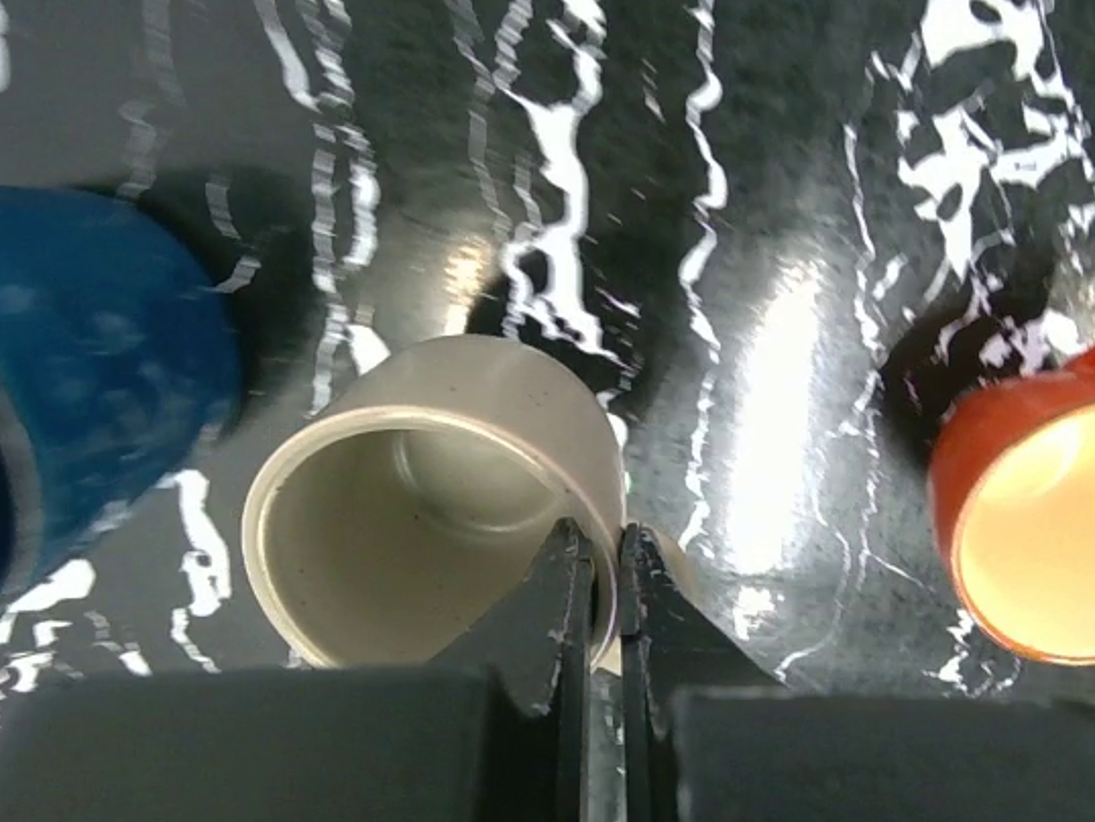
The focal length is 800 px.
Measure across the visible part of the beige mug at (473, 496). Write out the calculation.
Physical size ≈ 6.4 cm
Opposite edges: (243, 512), (621, 486)
Apparent size = √((621 - 243)² + (512 - 486)²) = 379 px
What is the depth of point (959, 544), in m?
0.17
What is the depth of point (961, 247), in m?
0.20
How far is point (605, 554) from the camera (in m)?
0.13
